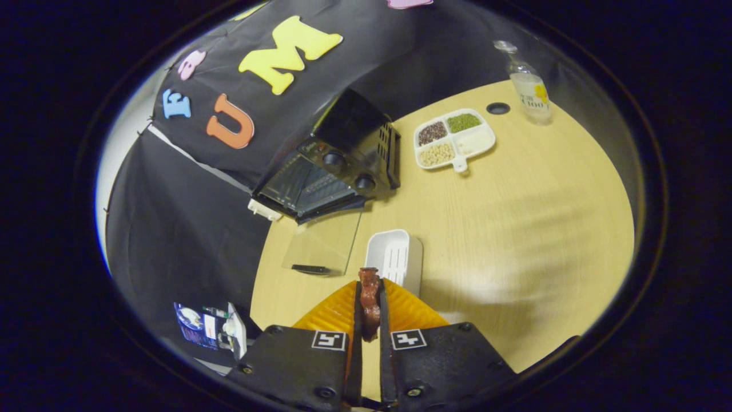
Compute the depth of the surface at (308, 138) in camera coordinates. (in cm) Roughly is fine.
23 centimetres
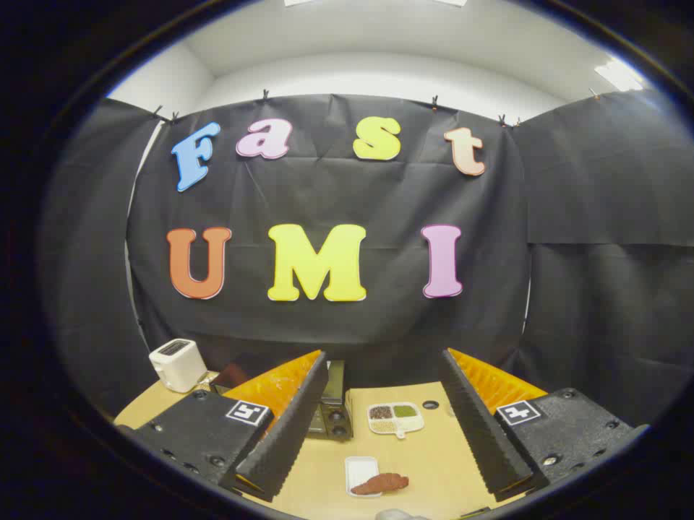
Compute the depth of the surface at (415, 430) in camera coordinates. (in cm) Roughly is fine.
45 centimetres
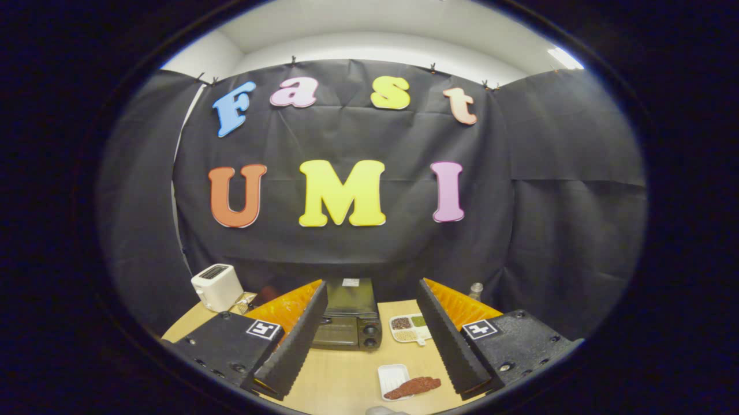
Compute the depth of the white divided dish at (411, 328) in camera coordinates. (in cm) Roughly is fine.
49 centimetres
